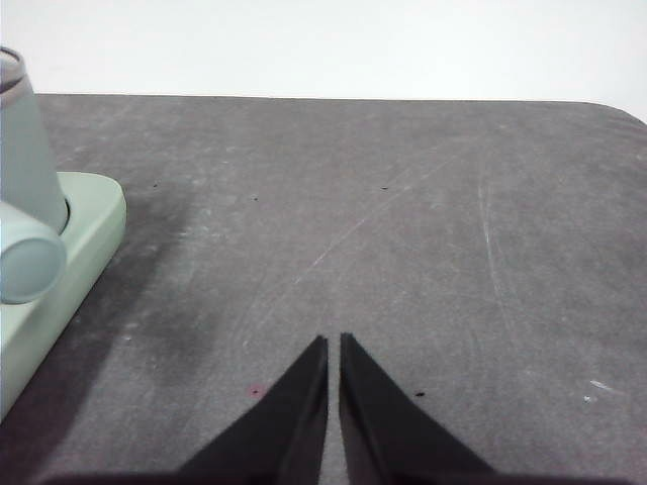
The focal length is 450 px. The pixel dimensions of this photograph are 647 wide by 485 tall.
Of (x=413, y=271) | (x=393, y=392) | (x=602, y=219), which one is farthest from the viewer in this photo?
(x=602, y=219)

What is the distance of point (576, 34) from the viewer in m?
0.633

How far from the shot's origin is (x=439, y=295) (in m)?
0.317

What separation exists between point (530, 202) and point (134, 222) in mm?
356

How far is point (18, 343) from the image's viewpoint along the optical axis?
0.210 metres

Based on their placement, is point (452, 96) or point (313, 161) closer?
point (313, 161)

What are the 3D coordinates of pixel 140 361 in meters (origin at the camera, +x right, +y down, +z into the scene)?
(-0.111, 0.069, 0.264)

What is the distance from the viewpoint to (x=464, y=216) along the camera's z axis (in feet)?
1.333

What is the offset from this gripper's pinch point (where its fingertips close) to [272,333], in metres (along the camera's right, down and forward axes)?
(-0.038, 0.028, 0.162)

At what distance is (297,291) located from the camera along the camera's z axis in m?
0.319

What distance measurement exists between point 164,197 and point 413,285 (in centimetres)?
24.7

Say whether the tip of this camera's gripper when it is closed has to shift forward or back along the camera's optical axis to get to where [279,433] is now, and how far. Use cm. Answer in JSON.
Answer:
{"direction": "back", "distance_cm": 4.7}

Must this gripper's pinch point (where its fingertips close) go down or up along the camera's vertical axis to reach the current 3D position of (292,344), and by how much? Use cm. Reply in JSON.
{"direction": "down", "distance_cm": 3.3}

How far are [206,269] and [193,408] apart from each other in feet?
0.393

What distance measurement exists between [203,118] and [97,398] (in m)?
0.433

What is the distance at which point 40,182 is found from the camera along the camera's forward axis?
0.826 ft

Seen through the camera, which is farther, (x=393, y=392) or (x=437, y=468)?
(x=393, y=392)

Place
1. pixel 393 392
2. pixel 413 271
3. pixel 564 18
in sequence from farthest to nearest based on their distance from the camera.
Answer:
pixel 564 18 → pixel 413 271 → pixel 393 392

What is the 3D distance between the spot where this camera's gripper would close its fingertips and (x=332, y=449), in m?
0.123

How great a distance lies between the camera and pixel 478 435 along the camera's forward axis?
230 mm

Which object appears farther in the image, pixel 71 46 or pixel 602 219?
pixel 71 46

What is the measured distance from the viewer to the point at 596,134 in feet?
1.905

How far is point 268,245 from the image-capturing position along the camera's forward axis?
36.4 centimetres

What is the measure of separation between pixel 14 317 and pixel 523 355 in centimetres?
27.2

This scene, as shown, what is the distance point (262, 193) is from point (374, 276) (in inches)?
6.19

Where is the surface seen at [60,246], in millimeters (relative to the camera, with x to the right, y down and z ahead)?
(-101, 2, 170)

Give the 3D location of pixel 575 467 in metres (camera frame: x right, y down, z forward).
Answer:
(0.116, 0.108, 0.217)
